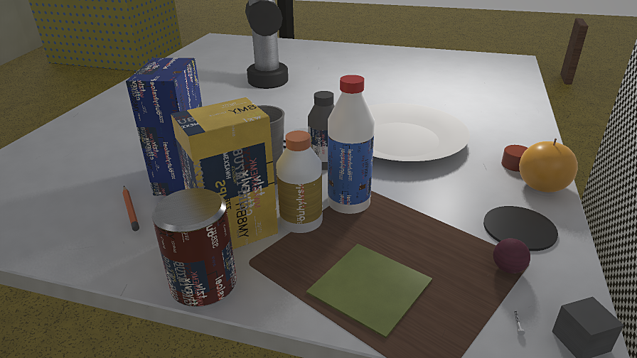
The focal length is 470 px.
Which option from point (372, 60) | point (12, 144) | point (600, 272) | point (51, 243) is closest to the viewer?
point (600, 272)

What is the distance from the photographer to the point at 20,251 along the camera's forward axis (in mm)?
590

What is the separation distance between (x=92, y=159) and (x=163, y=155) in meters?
0.211

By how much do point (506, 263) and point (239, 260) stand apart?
0.310m

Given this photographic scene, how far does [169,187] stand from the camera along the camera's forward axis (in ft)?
2.237

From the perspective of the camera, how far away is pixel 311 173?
570 mm

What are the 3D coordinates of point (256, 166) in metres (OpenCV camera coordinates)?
(-0.072, -0.014, 0.547)

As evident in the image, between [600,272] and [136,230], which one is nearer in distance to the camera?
[600,272]

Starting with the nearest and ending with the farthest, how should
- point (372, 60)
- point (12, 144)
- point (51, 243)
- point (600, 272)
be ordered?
point (600, 272) → point (51, 243) → point (12, 144) → point (372, 60)

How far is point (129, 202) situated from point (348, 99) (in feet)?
1.116

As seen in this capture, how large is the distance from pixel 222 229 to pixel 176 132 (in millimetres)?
136

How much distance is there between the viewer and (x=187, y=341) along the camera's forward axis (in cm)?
126.8

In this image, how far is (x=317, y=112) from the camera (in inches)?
27.79

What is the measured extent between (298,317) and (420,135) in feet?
1.501

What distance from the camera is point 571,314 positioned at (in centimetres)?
44.5

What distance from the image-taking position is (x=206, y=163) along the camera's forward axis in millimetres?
511

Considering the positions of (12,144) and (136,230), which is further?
(12,144)

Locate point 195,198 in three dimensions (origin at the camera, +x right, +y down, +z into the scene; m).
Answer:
(-0.128, 0.020, 0.489)

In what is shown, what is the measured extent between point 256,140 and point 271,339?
0.215 meters

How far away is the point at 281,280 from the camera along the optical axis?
539 mm

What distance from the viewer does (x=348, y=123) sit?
0.579 metres

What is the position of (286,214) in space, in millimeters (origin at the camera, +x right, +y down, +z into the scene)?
(-41, 45, 603)
